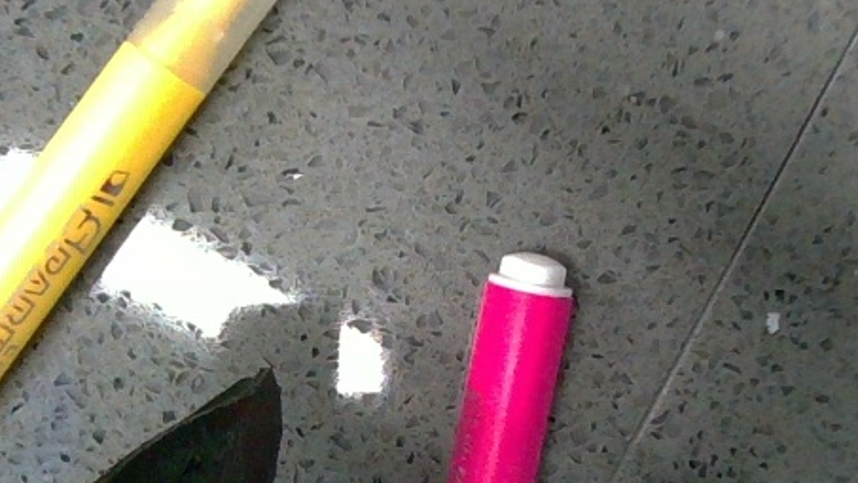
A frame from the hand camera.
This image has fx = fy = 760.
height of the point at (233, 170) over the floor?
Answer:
0.0 centimetres
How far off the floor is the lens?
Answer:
13.6 centimetres
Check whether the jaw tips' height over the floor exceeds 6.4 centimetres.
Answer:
no
